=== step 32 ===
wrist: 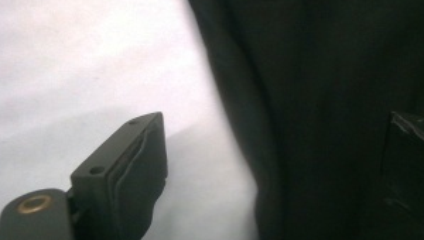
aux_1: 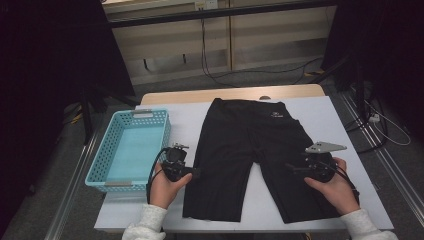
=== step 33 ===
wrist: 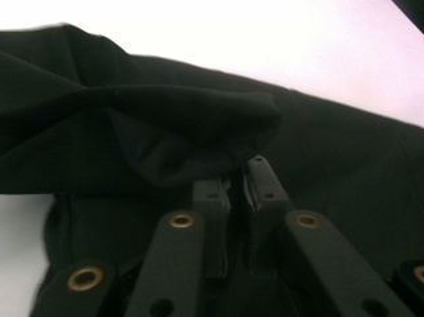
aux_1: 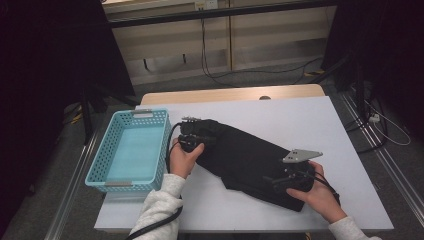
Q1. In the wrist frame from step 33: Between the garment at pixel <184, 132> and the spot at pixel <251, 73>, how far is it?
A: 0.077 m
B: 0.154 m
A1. B

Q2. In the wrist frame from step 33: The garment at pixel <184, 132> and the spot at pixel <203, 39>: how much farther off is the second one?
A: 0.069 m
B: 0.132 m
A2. B

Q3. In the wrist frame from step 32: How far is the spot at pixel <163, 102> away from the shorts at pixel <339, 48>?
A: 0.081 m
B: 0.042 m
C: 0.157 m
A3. A

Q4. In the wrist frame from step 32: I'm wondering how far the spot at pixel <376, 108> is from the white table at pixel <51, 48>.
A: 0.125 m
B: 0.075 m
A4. A

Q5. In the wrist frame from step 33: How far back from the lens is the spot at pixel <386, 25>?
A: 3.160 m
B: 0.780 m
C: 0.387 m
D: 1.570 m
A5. C

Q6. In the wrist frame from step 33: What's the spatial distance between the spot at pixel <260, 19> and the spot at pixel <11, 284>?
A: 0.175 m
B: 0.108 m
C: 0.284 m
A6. C

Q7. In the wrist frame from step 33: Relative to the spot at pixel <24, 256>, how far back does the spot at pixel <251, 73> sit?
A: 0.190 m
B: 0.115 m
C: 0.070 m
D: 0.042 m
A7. B

